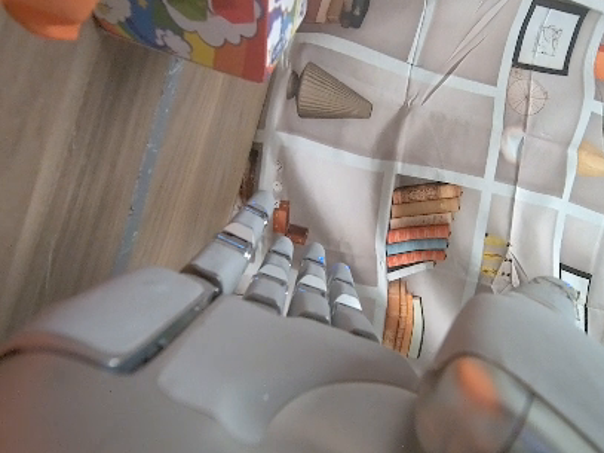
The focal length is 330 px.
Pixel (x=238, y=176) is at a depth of 0.494 m.
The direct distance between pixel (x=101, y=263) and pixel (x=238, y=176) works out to 0.274 m.
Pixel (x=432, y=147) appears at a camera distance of 0.510 m.
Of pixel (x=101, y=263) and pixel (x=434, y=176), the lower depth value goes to pixel (x=101, y=263).
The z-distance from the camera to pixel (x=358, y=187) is 0.530 m.
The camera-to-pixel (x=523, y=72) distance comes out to 0.515 m.
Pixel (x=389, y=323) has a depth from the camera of 0.515 m.
